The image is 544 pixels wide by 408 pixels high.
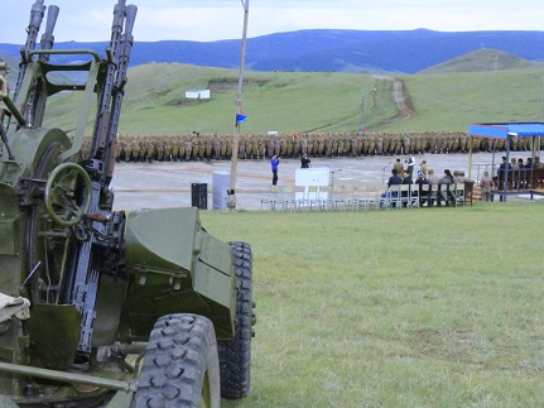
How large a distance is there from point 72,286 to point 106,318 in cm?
75

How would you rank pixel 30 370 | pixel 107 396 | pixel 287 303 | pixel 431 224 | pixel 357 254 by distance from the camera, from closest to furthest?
pixel 30 370
pixel 107 396
pixel 287 303
pixel 357 254
pixel 431 224

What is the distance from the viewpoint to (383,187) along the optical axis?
3061cm

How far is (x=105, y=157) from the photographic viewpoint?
592 centimetres

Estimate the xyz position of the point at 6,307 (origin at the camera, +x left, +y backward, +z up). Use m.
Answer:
(1.09, -4.15, -0.42)

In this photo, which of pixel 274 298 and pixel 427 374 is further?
pixel 274 298

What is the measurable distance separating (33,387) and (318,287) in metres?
7.68

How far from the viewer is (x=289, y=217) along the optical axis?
24708 mm

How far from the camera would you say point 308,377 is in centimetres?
786

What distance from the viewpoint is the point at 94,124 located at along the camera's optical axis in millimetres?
6269

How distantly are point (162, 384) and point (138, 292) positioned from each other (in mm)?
1593

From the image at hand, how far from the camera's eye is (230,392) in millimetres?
7013

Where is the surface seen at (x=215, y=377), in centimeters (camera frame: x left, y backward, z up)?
(26, -471, -80)

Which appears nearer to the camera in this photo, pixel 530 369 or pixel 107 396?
pixel 107 396

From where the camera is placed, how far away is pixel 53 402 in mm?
4786

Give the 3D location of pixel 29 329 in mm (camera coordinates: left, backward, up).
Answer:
(1116, -4668, -576)

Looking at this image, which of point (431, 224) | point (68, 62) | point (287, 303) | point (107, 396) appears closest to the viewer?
point (107, 396)

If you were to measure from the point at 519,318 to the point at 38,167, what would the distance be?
673 centimetres

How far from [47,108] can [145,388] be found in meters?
3.25

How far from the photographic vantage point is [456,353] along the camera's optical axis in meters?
9.00

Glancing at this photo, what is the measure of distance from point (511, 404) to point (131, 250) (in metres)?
3.16

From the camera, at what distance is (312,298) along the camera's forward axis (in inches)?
456

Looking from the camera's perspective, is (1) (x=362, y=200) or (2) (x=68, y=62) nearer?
(2) (x=68, y=62)
